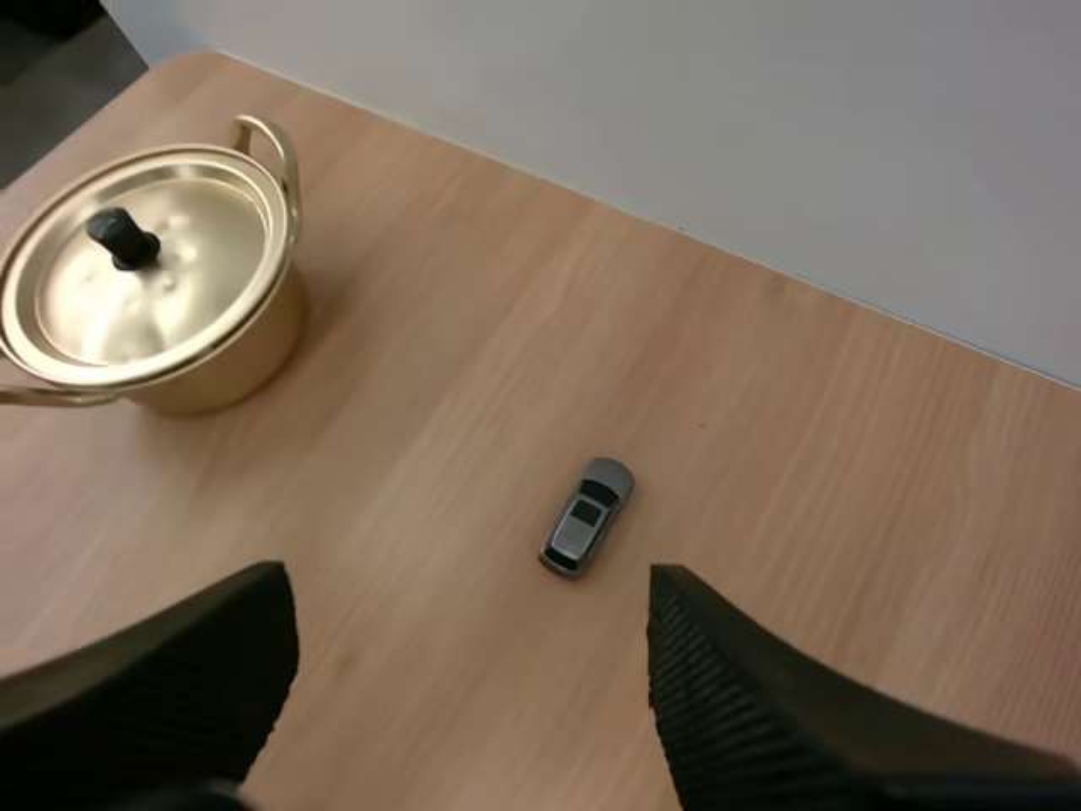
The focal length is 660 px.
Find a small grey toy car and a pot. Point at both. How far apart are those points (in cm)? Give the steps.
Small grey toy car: pixel (576, 536), depth ≈ 32.4 cm
Pot: pixel (152, 288), depth ≈ 35.0 cm
Gap in the image plane ≈ 26.1 cm
Depth gap = 35.0 - 32.4 = 2.6 cm
Distance = √(gap in the image plane² + depth gap²) = √(26.1² + 2.6²) = 26.2 cm
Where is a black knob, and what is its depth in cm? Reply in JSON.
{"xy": [132, 245], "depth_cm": 34.6}
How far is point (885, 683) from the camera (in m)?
0.301
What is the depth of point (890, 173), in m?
0.312
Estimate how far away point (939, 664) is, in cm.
30.2
